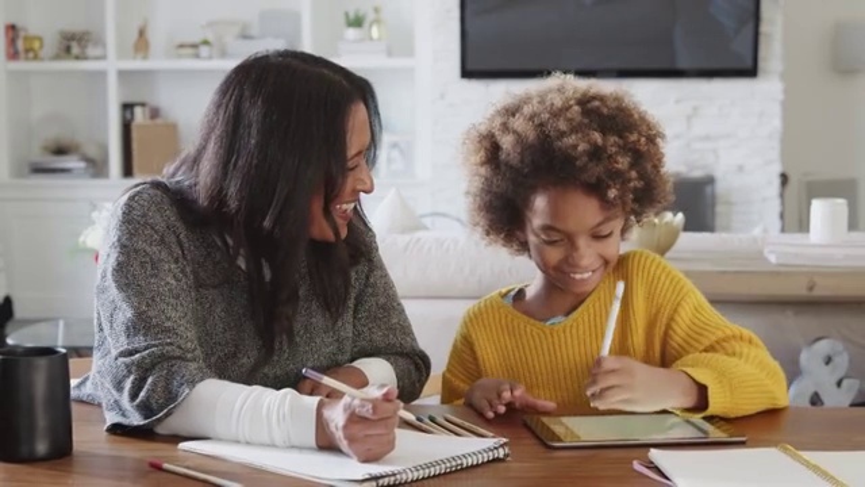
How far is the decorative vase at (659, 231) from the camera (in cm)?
316.6
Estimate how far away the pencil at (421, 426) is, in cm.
140.3
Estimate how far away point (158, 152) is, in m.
6.15
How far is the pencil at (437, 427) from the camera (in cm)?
140.2
